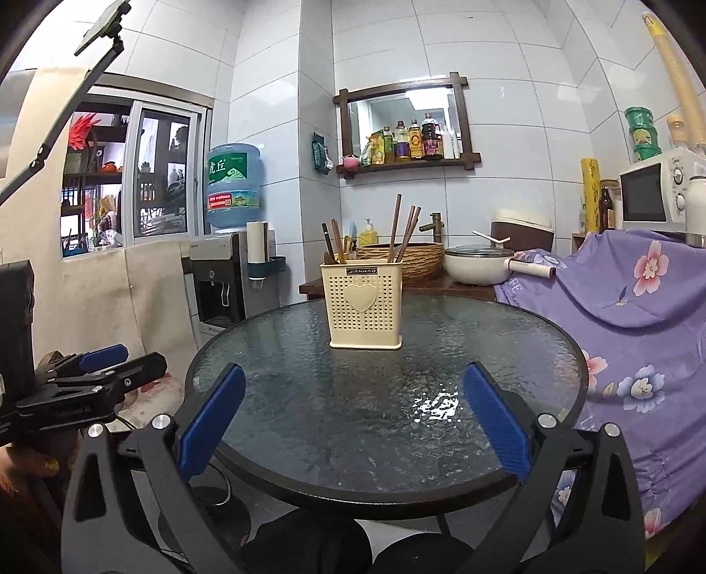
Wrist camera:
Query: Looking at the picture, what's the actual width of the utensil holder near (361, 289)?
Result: About 133 mm, judging by the image.
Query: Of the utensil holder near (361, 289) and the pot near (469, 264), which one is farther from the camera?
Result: My answer is the pot.
